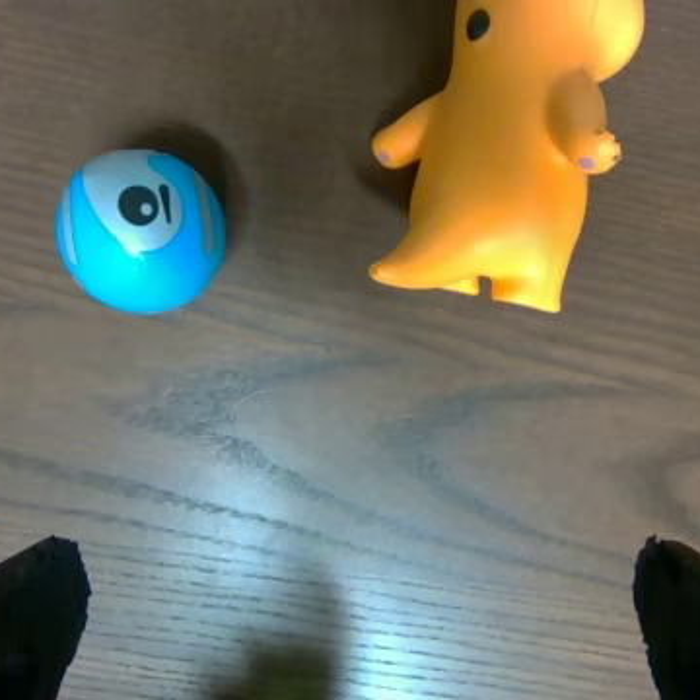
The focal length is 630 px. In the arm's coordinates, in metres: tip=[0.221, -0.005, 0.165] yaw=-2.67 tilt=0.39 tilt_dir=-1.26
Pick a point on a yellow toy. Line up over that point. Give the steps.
Yellow toy: at (508, 139)
Going straight down, the gripper lands at: (326, 401)
Error right in the image ≈ 0.058 m
Error up in the image ≈ 0.095 m
Image right, in the arm's axes = (cos(yaw), sin(yaw)) = (cos(-2.67), sin(-2.67)) = (-0.891, -0.454)
Image up, in the arm's axes = (-sin(yaw), cos(yaw)) = (0.454, -0.891)
Move = error right × image right + error up × image up = 0.058 × (-0.891, -0.454) + 0.095 × (0.454, -0.891) = (-0.009, -0.111) m
New position = tip + move = (0.221, -0.005) + (-0.009, -0.111) = (0.212, -0.116) m
Distance to move = √((-0.009)² + (-0.111)²) = 0.111 m
Lined up already (within 0.02 m)? 0.111 ≥ 0.02, so no
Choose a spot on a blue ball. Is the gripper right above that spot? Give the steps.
Blue ball: at (140, 216)
Going straight down, the gripper lands at: (326, 401)
Error right in the image ≈ -0.061 m
Error up in the image ≈ 0.069 m
Image right, in the arm's axes = (cos(yaw), sin(yaw)) = (cos(-2.67), sin(-2.67)) = (-0.891, -0.454)
Image up, in the arm's axes = (-sin(yaw), cos(yaw)) = (0.454, -0.891)
Move = error right × image right + error up × image up = -0.061 × (-0.891, -0.454) + 0.069 × (0.454, -0.891) = (0.086, -0.034) m
New position = tip + move = (0.221, -0.005) + (0.086, -0.034) = (0.307, -0.039) m
Distance to move = √(0.086² + (-0.034)²) = 0.092 m
Lined up (within 0.02 m)? 0.092 ≥ 0.02, so no
